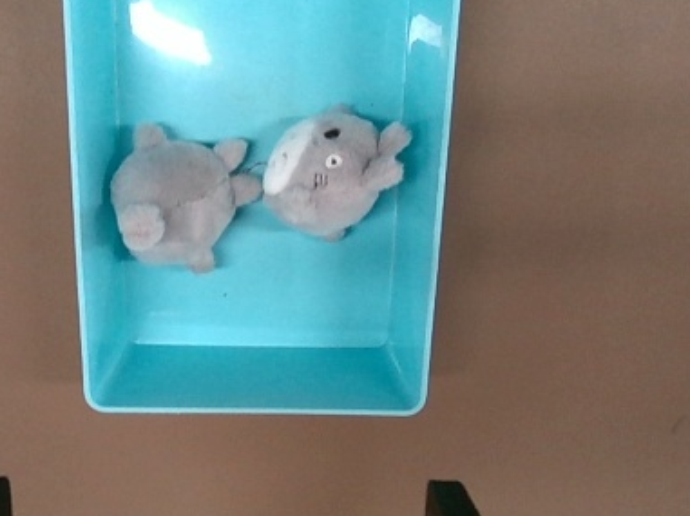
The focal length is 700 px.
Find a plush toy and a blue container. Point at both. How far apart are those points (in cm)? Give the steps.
Plush toy: at (178, 198), depth ≈ 49.3 cm
Blue container: at (210, 31), depth ≈ 52.8 cm
Gap across the image ≈ 13.0 cm
Depth gap = 52.8 − 49.3 = 3.5 cm
Total distance = √(gap across the image² + depth gap²) = √(13.0² + 3.5²) = 13.5 cm
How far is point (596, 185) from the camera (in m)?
0.56
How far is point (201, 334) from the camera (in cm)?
58.9
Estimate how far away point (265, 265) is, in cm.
57.5
